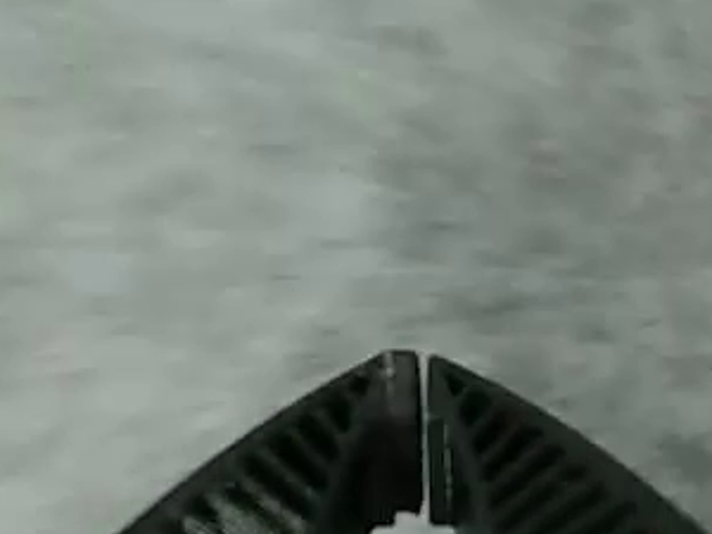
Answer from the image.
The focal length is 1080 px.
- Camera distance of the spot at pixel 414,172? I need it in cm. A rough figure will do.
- Close to 14 centimeters.
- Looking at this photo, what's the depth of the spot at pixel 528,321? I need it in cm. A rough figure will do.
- Roughly 14 centimeters.
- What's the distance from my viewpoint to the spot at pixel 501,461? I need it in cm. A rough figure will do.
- 11 centimeters from the camera.
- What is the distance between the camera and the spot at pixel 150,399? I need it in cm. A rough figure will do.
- 15 centimeters.
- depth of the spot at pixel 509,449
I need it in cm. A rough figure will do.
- Somewhere near 11 centimeters.
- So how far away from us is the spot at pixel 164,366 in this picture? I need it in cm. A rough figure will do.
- That's 15 centimeters.
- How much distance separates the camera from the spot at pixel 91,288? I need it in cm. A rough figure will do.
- 15 centimeters, roughly.
